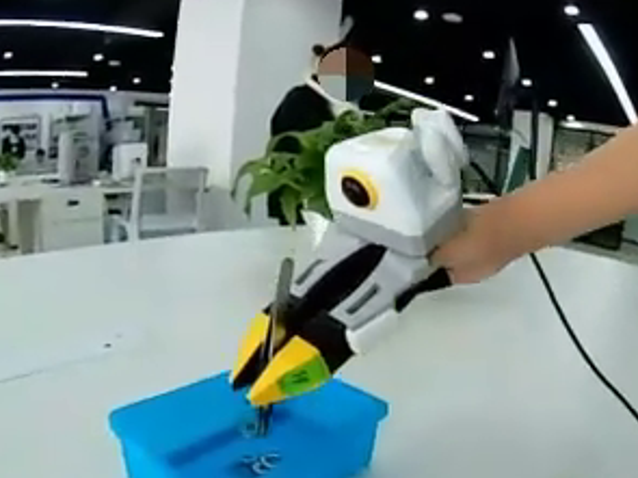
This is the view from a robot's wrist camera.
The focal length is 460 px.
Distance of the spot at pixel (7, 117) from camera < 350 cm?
no
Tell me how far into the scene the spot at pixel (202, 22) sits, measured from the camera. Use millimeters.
about 3537 mm
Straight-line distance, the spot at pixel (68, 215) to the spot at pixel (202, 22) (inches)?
about 84 in
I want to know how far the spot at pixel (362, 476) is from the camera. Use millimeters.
about 299 mm
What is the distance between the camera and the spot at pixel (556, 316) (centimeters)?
about 73 cm
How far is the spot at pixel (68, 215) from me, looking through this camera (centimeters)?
about 235 cm
